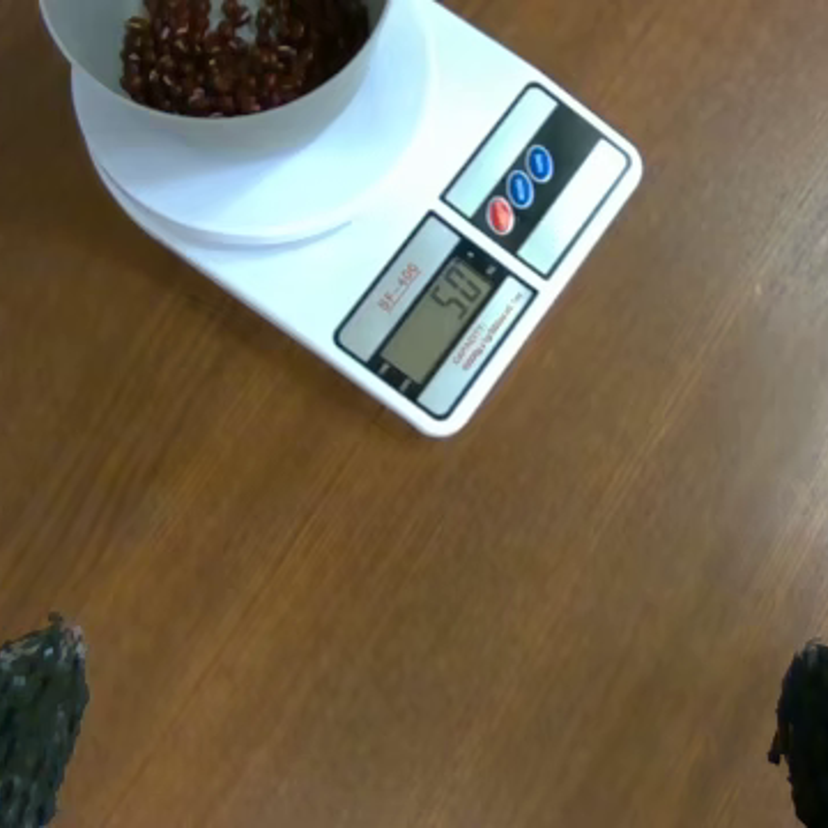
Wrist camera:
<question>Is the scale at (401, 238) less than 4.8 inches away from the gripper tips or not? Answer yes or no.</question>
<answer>No</answer>
